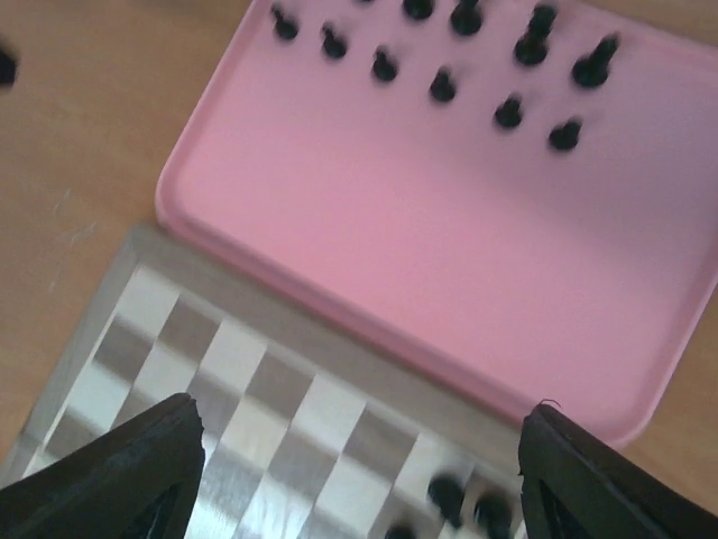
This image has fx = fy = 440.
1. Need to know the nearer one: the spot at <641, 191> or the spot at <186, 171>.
the spot at <641, 191>
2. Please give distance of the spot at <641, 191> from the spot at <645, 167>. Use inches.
0.5 inches
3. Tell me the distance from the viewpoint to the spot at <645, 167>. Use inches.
9.4 inches
